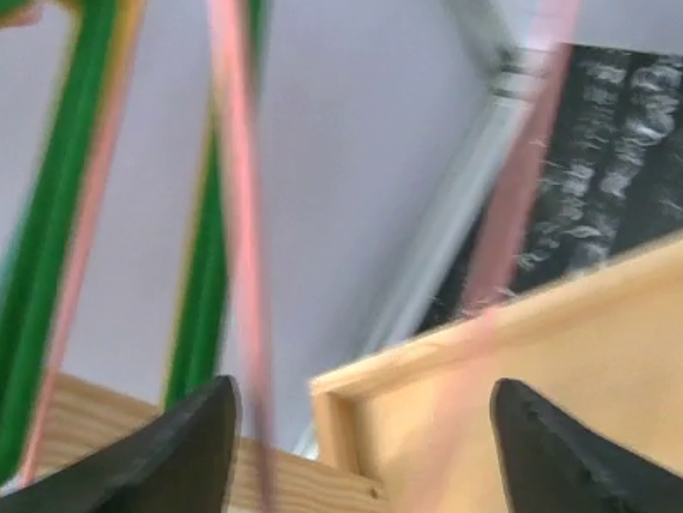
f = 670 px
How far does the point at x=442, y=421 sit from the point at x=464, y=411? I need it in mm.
21 millimetres
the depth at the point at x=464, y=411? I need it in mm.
544 millimetres
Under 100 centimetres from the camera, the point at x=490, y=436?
yes
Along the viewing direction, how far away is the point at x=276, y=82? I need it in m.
0.533 metres
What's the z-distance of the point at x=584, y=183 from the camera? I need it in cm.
58.8 centimetres
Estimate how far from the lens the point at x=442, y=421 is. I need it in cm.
55.1 centimetres
